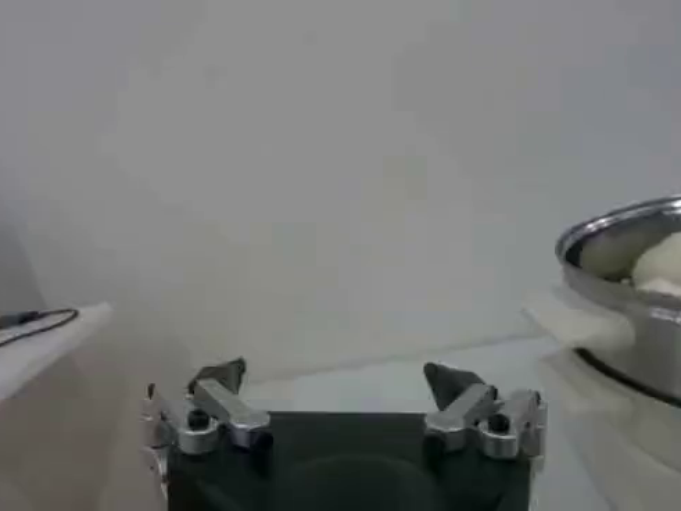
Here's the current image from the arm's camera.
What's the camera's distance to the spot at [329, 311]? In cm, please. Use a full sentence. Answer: The range from the camera to the spot at [329, 311] is 72.4 cm.
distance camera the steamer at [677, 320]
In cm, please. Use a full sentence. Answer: The distance from the camera to the steamer at [677, 320] is 27.7 cm.
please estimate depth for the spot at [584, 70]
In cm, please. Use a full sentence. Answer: The depth of the spot at [584, 70] is 60.0 cm.
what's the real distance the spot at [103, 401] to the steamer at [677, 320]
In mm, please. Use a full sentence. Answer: The direct distance between the spot at [103, 401] and the steamer at [677, 320] works out to 856 mm.
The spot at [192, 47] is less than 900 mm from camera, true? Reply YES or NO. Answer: YES.
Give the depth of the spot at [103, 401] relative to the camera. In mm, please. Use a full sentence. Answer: In camera coordinates, the spot at [103, 401] has a depth of 808 mm.
